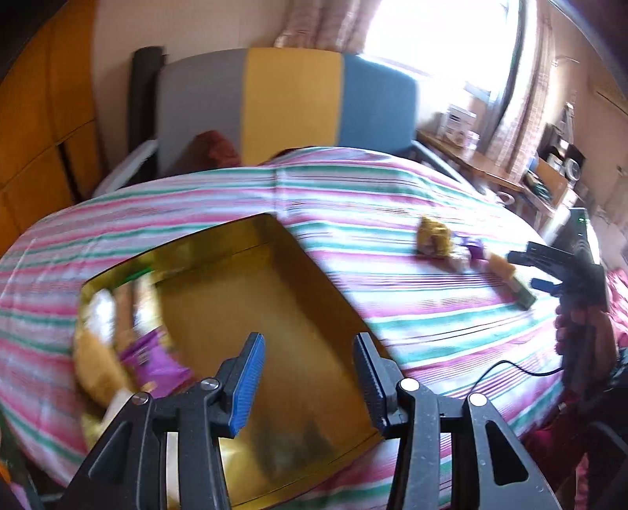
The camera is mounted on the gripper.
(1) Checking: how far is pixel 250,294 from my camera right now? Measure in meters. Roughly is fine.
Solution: 0.28 meters.
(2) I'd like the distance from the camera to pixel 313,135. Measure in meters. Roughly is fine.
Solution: 0.85 meters.
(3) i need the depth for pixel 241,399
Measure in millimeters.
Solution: 73 millimeters.
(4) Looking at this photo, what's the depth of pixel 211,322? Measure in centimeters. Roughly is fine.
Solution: 25 centimeters.
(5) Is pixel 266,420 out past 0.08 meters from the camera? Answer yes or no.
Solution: Yes.
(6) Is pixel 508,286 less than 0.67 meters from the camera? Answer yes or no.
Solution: Yes.
